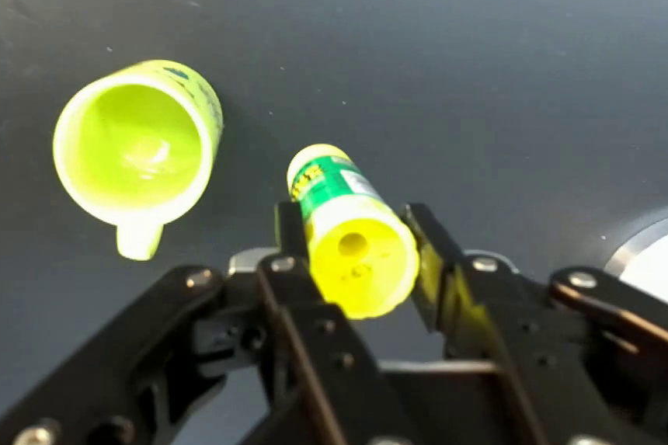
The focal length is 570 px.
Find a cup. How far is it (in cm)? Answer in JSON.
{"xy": [137, 134], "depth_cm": 39.9}
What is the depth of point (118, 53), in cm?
38.8
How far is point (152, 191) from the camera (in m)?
0.361
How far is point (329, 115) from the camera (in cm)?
39.7
